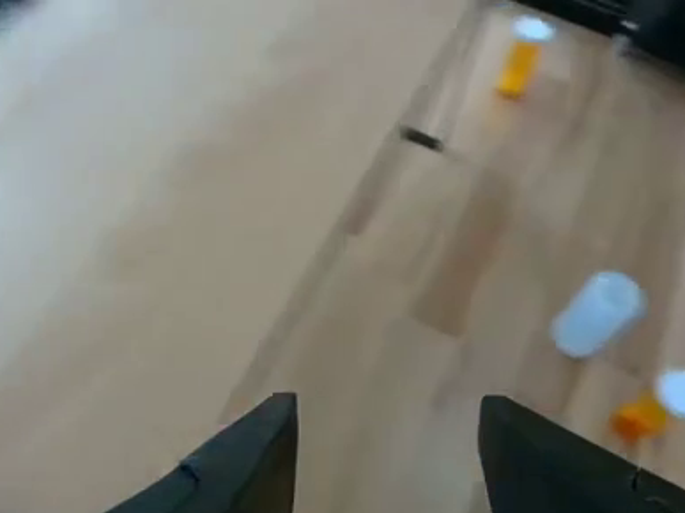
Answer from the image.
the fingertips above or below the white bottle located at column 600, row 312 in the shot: below
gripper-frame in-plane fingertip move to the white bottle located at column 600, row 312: 14.1 centimeters to the right, then 5.5 centimeters down
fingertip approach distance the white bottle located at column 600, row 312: 22.9 centimeters
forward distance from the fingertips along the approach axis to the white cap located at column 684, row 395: 18.5 centimeters
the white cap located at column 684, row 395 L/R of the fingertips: right
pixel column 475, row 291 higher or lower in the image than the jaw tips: higher
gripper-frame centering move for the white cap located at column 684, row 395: 17.5 centimeters to the right, then 8.9 centimeters down
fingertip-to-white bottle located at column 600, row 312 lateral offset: 14.1 centimeters to the right
